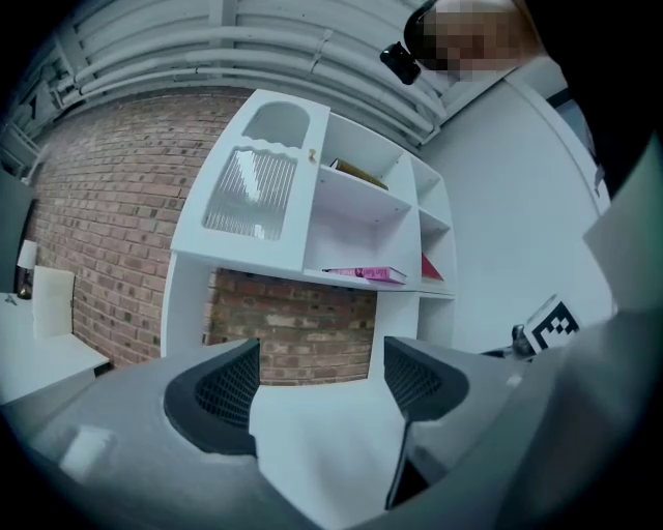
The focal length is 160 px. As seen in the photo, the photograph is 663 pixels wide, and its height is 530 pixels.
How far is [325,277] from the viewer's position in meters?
0.387

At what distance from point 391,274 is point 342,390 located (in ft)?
1.820

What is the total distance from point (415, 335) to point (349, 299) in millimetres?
342

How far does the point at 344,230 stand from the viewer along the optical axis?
70.1 cm

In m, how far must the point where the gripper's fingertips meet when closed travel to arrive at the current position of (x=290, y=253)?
0.260

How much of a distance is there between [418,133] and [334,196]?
1.179 meters

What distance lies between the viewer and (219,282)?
54.1cm

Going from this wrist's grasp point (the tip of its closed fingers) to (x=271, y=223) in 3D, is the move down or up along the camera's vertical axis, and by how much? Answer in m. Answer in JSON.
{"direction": "up", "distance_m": 0.146}

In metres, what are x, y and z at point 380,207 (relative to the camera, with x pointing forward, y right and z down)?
(0.599, 0.205, -0.224)

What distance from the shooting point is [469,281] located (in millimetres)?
794

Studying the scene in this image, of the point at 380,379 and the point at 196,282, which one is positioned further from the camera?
the point at 380,379

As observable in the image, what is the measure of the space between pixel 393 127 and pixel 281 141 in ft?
4.517

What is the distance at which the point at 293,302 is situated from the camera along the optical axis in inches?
25.12

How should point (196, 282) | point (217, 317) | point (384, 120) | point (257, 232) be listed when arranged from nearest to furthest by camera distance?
point (257, 232)
point (196, 282)
point (217, 317)
point (384, 120)

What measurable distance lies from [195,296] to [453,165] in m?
1.716

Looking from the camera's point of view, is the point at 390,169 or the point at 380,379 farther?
the point at 390,169

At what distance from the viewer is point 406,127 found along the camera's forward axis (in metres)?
0.949

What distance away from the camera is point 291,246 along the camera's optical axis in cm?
34.3

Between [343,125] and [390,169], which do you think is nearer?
[343,125]

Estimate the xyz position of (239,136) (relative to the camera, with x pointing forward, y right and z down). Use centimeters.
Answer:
(33.2, -25.3, -35.6)

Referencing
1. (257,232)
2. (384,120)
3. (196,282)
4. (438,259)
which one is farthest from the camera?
(384,120)

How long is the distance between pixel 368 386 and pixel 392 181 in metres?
0.985

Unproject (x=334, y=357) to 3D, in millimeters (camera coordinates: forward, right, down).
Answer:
(665, 19, 443)

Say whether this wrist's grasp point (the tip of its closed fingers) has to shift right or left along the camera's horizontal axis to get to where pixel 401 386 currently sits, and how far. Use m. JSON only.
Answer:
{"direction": "right", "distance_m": 0.031}

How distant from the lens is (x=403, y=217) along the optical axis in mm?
594

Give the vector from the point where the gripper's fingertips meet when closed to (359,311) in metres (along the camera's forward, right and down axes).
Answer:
(0.637, 0.139, 0.186)

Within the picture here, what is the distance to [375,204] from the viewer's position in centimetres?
58.3
